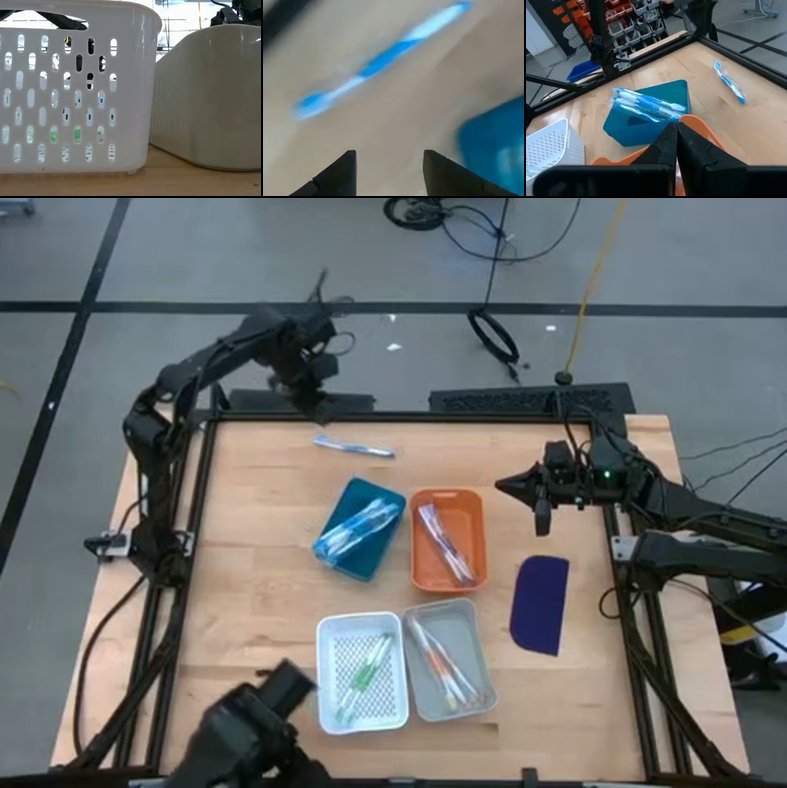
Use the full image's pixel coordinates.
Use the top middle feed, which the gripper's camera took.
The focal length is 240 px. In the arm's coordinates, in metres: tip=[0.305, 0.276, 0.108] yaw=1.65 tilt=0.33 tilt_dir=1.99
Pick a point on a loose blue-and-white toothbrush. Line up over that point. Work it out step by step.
Loose blue-and-white toothbrush: pixel (380, 57)
Going straight down, the gripper lands at: (341, 111)
Error right in the image ≈ 0.036 m
Error up in the image ≈ 0.047 m
Image right, in the arm's axes = (cos(yaw), sin(yaw)) = (cos(1.65), sin(1.65)) = (-0.079, 0.997)
Image up, in the arm's axes = (-sin(yaw), cos(yaw)) = (-0.997, -0.079)
Move = error right × image right + error up × image up = 0.036 × (-0.079, 0.997) + 0.047 × (-0.997, -0.079) = (-0.050, 0.032) m
Target = tip + move = (0.305, 0.276) + (-0.050, 0.032) = (0.255, 0.308) m
Length of the move = √((-0.050)² + 0.032²) = 0.059 m
Lined up already (within 0.02 m)? 0.059 ≥ 0.02, so no
